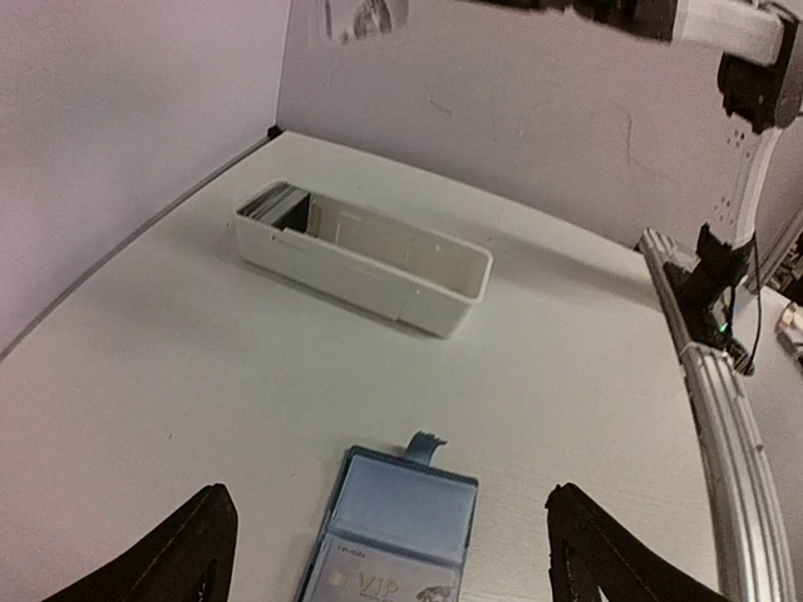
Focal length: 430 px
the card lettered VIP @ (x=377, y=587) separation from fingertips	204 mm.
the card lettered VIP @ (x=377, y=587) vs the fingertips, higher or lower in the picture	Lower.
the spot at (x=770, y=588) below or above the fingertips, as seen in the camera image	Below.
